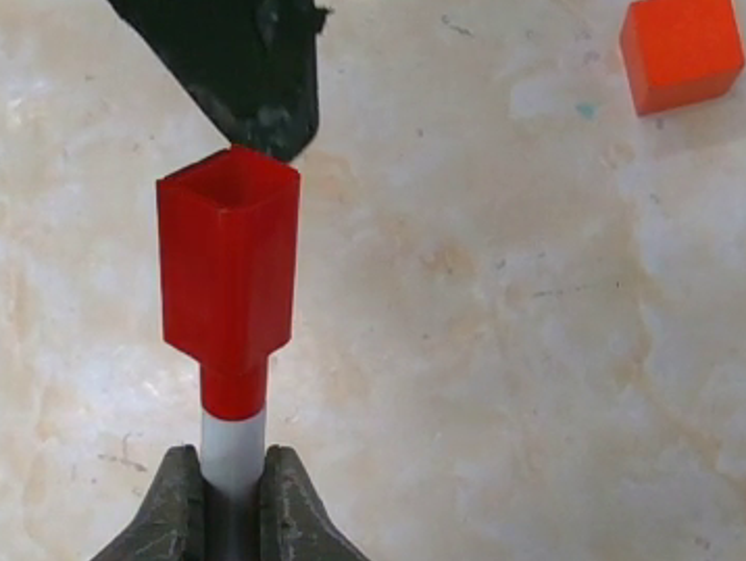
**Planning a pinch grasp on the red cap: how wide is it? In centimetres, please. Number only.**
1.5

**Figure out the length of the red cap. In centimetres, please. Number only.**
3.5

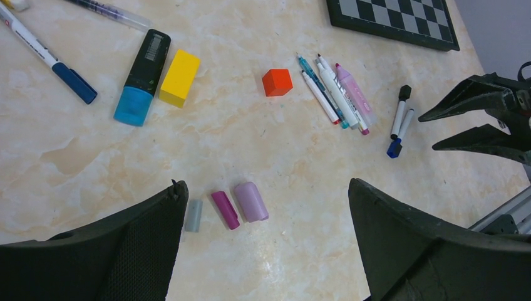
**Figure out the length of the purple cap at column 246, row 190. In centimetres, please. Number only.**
4.1

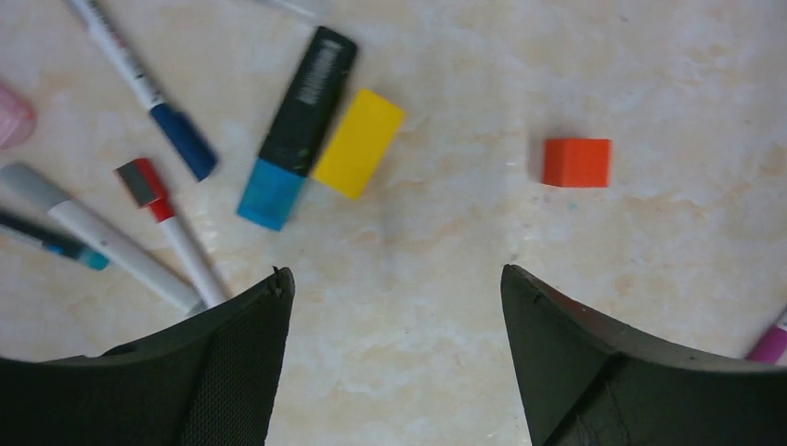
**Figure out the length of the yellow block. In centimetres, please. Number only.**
4.9

